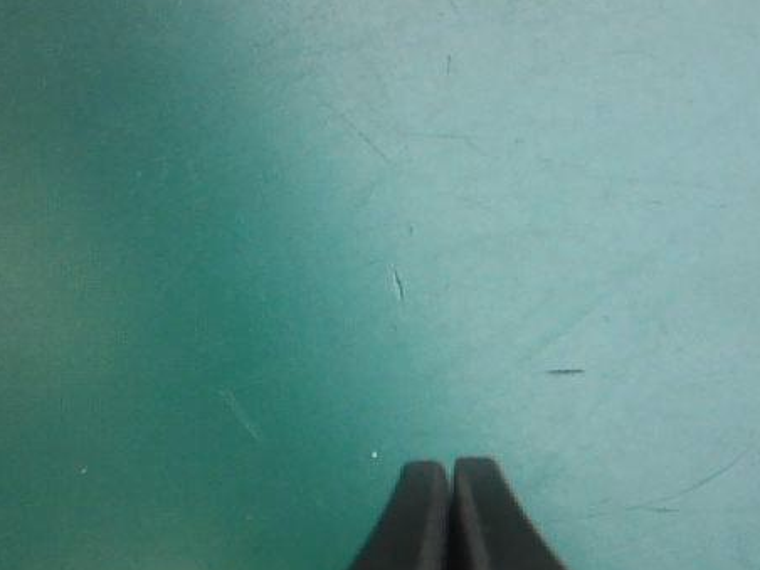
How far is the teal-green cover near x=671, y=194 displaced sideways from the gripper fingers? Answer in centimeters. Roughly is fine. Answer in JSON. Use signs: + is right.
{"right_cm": 6}

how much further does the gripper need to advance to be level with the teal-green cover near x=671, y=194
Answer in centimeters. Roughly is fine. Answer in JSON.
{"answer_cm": 12}

